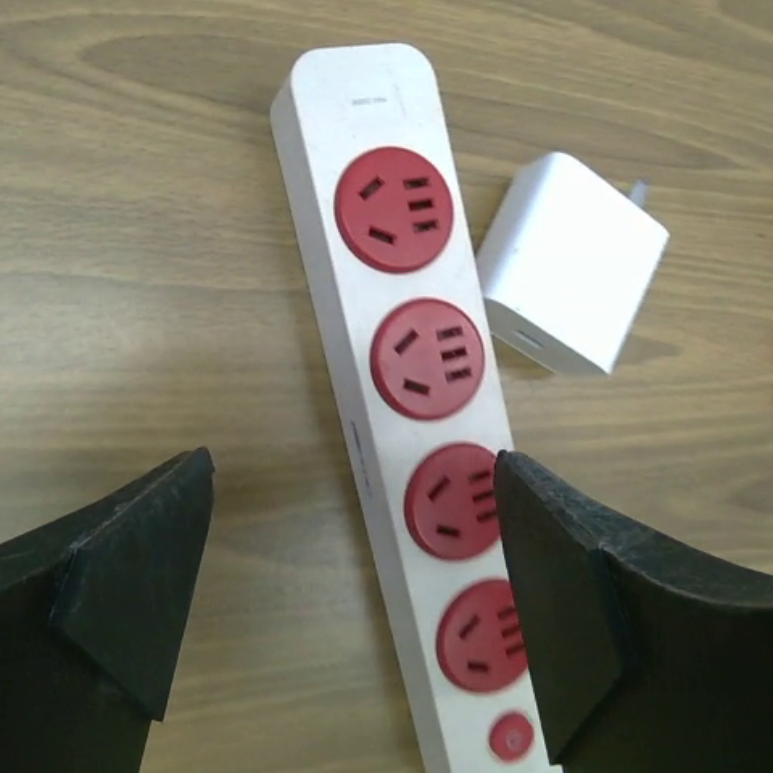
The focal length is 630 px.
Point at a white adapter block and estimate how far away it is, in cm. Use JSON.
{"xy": [569, 256], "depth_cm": 20.3}
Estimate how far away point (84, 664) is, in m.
0.088
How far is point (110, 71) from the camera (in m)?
0.184
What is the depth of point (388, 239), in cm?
18.4
